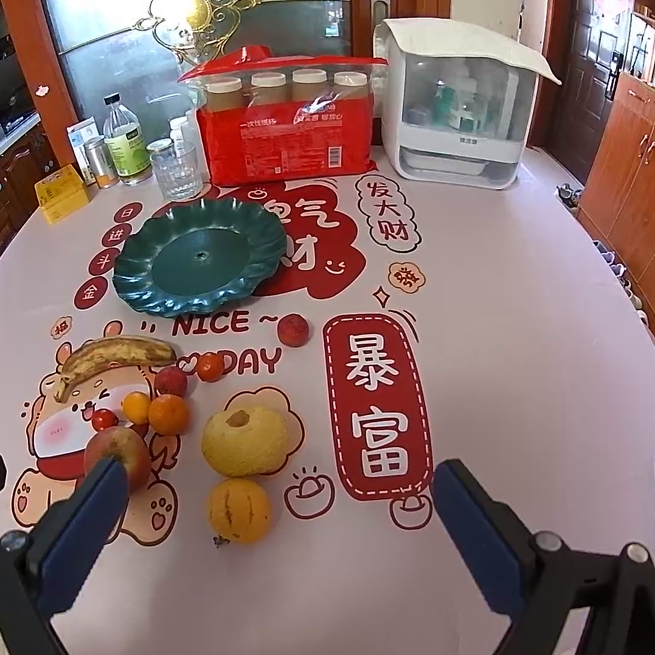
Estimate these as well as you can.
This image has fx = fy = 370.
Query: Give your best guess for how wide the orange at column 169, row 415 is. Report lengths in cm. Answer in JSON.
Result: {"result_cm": 4.0}
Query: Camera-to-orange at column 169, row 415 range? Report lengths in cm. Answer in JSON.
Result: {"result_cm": 33.3}
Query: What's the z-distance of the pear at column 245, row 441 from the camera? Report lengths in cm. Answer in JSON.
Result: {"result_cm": 28.3}
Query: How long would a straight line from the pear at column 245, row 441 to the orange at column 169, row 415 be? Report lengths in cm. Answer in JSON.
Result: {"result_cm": 9.2}
